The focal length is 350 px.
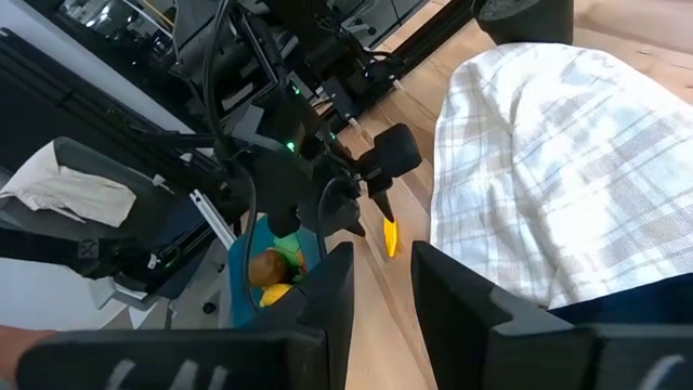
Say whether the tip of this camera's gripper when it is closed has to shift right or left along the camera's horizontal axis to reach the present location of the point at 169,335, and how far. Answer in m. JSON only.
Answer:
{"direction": "left", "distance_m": 0.029}

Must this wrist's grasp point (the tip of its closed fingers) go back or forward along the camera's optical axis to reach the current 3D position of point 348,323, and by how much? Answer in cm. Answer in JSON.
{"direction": "back", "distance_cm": 2.3}

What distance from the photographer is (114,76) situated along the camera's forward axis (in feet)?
9.671

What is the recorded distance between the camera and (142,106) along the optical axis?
3.102 meters

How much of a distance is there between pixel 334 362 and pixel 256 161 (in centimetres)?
21.2

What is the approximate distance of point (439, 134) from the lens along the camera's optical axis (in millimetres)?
480

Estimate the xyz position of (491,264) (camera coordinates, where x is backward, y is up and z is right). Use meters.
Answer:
(-0.347, -0.069, 0.137)

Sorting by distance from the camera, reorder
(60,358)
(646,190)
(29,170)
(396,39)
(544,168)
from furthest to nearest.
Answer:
(29,170) > (396,39) > (544,168) > (646,190) > (60,358)

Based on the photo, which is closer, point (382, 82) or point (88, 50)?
point (382, 82)

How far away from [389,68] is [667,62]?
40.9cm

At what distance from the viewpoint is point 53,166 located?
1.536 metres

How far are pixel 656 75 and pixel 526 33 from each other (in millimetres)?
142

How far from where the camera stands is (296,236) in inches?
19.74

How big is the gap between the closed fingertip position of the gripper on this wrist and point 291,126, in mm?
207

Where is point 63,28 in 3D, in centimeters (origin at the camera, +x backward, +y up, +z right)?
(-278.3, 133.7, -232.8)

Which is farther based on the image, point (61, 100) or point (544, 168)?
point (61, 100)

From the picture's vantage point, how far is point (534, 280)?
310 millimetres

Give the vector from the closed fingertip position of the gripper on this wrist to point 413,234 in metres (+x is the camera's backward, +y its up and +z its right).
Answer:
(-0.331, -0.031, 0.065)

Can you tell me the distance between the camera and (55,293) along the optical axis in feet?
8.665

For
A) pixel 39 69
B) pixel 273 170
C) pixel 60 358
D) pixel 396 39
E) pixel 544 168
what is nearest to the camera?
pixel 60 358

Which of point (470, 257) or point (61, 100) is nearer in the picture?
point (470, 257)

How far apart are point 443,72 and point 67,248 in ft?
2.502

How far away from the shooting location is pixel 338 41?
0.588m

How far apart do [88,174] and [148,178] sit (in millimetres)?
257

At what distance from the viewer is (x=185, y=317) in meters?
2.189

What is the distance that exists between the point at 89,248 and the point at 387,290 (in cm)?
61.1

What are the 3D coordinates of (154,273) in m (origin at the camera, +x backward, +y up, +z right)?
(-0.764, -0.172, -0.437)
